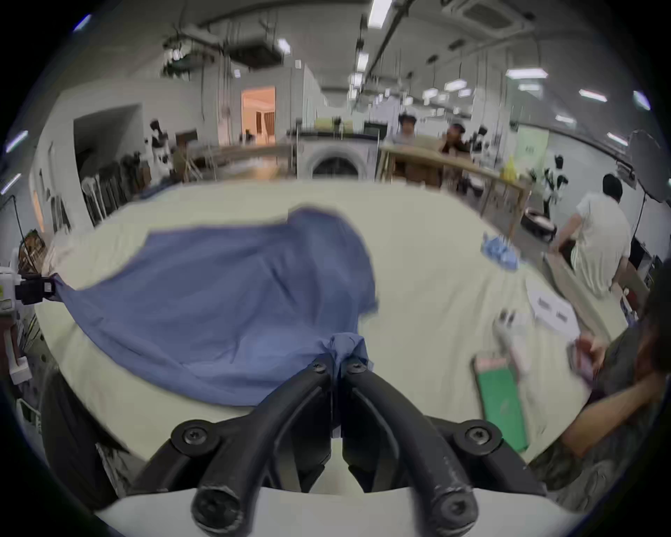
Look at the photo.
Prompt: Distance from pixel 498,285 to pixel 385,199?
A) 1.120m B) 0.526m C) 0.247m D) 2.384m
Response: B

Prompt: How far is pixel 289,322 from pixel 501,222?
A) 1.620m B) 16.867m C) 3.537m D) 7.724m
Response: C

Prompt: Work out how far pixel 289,322 is from the camera's viewpoint.
A) 0.119m B) 0.255m C) 0.056m
Response: B

